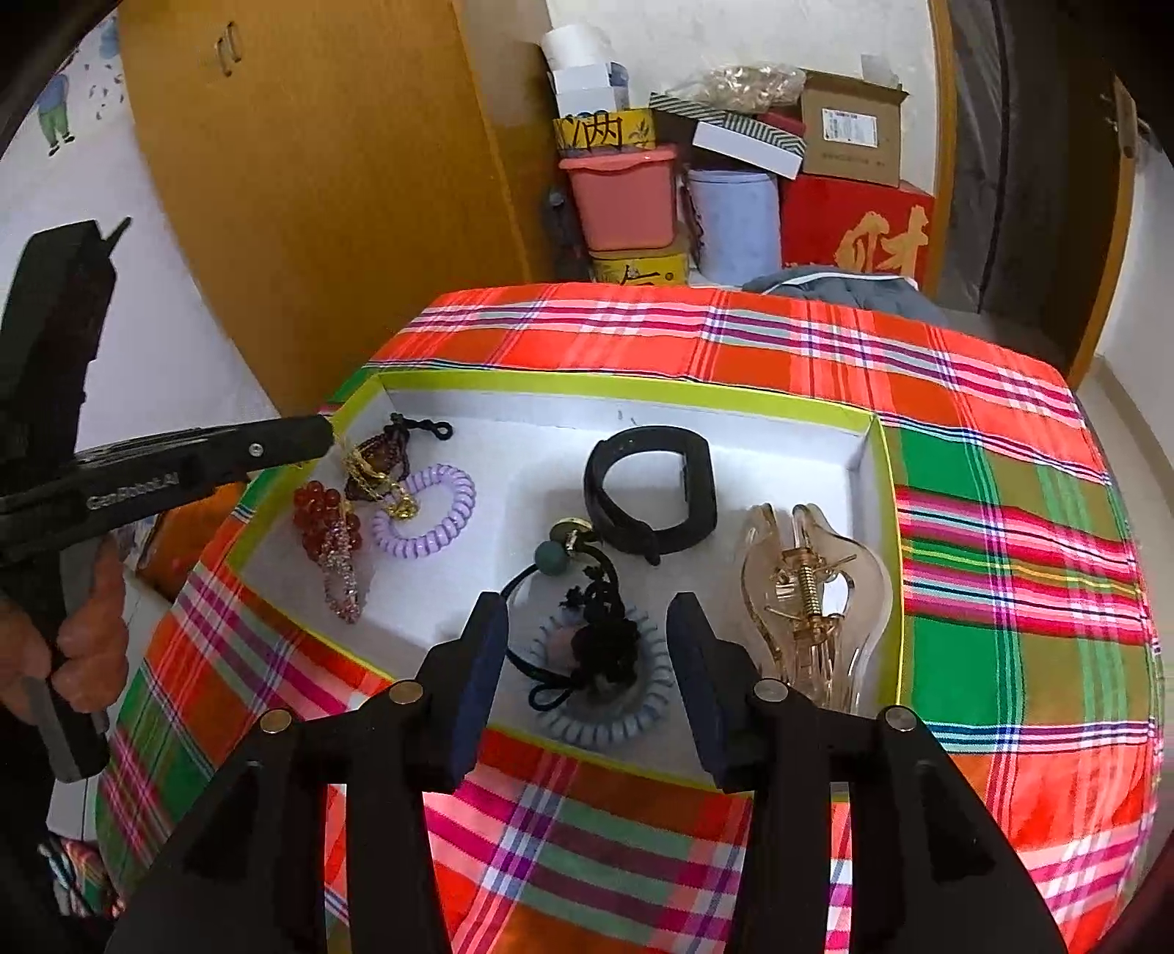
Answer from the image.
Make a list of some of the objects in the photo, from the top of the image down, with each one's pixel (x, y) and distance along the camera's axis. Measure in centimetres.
1. pink plastic bucket: [624, 200], 72.6 cm
2. light blue bin: [737, 213], 74.3 cm
3. red cardboard box: [844, 224], 75.2 cm
4. white shallow box: [525, 441], 23.1 cm
5. purple spiral hair tie: [386, 533], 20.3 cm
6. black fitness band: [626, 533], 16.8 cm
7. black hair tie: [605, 646], 13.6 cm
8. blue spiral hair tie: [599, 717], 13.3 cm

